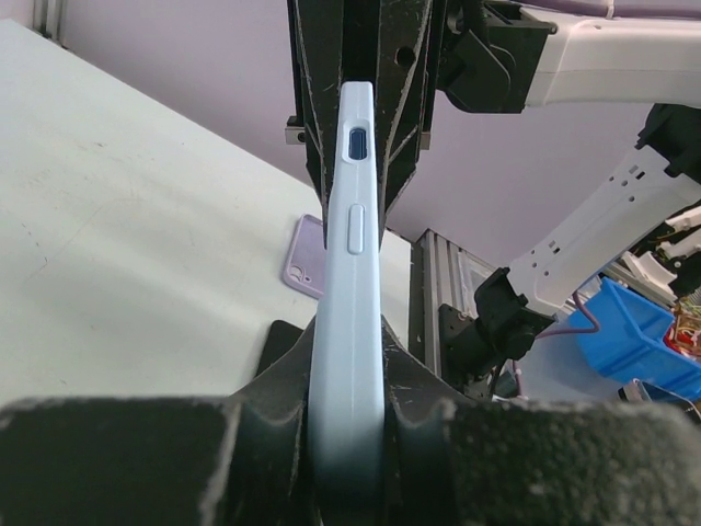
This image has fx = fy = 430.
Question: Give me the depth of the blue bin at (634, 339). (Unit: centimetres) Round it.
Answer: 71 cm.

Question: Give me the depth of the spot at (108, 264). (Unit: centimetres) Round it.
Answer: 42 cm.

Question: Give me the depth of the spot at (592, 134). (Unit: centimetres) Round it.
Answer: 70 cm.

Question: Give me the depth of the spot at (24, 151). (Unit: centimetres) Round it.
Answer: 46 cm.

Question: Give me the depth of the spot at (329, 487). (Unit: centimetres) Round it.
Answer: 7 cm.

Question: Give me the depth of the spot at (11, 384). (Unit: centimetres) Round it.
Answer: 31 cm.

